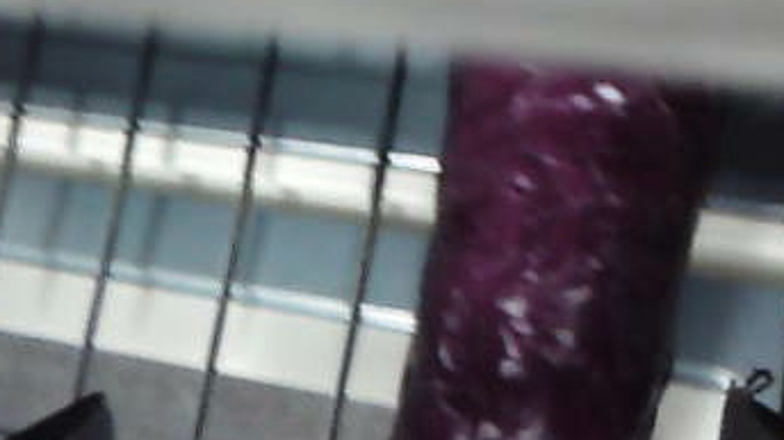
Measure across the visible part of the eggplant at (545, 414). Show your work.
Physical size: about 3.1 cm
Opposite edges: (402, 387), (642, 433)
Size in pixels = sqrt((642 - 402)^2 + (433 - 387)^2) = 244 px
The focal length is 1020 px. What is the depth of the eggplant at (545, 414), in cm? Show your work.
Distance from the camera = focal length * physical size / size in pixels = 1020 * 3.1 / 244 = 13.0 cm
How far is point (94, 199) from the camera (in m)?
0.255
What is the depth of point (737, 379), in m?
0.214
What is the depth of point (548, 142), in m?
0.127
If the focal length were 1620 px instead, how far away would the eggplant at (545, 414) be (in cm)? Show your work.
Distance from the camera = focal length * physical size / size in pixels = 1620 * 3.1 / 244 = 20.6 cm
